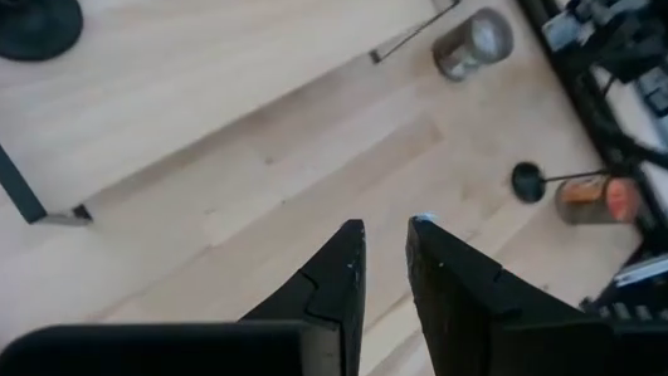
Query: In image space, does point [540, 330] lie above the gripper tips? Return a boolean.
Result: false
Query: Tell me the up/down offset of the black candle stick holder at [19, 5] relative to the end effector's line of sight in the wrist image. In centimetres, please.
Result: 6.1 up
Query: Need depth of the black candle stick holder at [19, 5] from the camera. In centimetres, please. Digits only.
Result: 27.1
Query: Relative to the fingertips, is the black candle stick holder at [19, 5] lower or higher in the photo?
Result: higher
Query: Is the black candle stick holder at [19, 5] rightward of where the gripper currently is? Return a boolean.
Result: false
